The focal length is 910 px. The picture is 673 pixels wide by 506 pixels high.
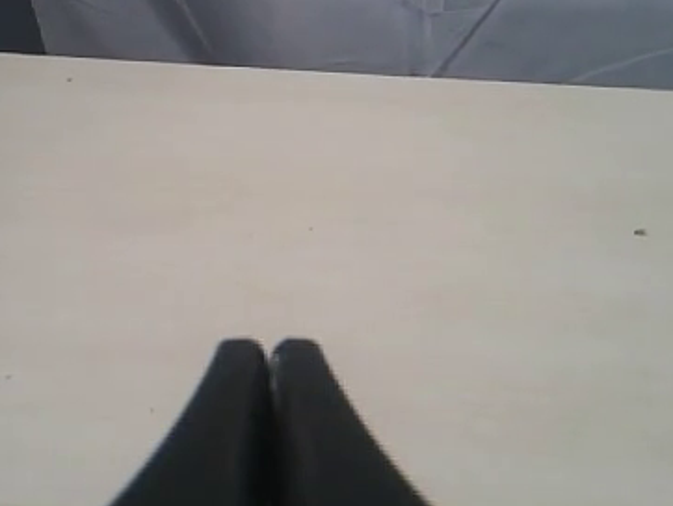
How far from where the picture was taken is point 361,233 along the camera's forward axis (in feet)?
1.672

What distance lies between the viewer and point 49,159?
0.550m

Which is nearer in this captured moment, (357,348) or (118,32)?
(357,348)

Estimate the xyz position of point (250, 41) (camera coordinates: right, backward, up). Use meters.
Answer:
(-0.083, -0.871, 0.205)

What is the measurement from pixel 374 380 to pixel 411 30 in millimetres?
501

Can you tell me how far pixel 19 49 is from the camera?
3.327ft

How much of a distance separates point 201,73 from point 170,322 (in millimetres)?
294

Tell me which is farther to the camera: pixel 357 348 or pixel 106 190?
pixel 106 190

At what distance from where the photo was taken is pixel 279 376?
0.344 feet

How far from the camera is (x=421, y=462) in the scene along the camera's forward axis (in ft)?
1.242

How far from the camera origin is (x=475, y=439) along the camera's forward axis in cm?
39.1

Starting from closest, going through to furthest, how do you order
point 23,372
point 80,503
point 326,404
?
point 326,404 < point 80,503 < point 23,372

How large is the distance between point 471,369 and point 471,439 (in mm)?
43

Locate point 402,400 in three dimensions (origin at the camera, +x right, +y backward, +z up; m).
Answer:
(0.028, -0.405, -0.063)

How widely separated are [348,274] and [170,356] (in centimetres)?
10.9

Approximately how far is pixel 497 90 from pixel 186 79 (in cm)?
23.1

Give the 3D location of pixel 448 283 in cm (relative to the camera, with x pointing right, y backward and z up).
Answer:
(5.7, -47.9, -1.5)

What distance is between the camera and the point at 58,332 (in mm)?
422

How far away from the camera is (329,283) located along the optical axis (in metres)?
0.469

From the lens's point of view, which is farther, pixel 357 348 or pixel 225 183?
pixel 225 183

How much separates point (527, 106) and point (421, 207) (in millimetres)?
170

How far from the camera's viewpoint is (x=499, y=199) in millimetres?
551

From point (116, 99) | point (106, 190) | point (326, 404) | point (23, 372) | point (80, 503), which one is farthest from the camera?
point (116, 99)
